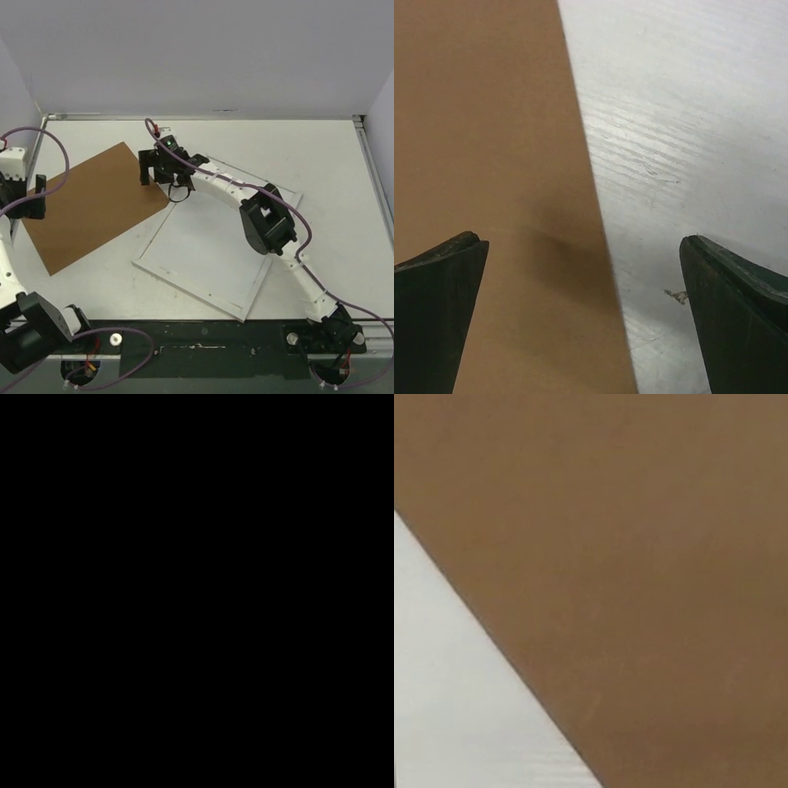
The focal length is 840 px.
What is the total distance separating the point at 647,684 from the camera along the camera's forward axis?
336 mm

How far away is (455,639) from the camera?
34.9cm

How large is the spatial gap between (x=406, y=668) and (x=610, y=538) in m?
0.101

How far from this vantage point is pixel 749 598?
1.076 ft

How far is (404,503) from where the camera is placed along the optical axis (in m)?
0.349

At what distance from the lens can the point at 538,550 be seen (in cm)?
34.1

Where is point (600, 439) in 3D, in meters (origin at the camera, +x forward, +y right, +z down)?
(0.335, 0.004, -0.057)

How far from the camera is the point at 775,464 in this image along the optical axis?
0.325m

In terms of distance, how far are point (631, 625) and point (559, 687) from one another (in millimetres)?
39

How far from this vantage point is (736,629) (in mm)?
329

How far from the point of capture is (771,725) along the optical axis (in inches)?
12.93

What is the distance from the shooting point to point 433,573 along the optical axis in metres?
0.349

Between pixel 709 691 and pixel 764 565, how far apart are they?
5.4cm

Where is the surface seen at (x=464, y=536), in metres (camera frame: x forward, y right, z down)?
(0.345, -0.050, -0.021)

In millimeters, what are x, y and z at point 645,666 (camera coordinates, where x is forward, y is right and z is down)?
(335, 22, 31)

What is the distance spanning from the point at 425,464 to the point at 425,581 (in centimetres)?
4.6
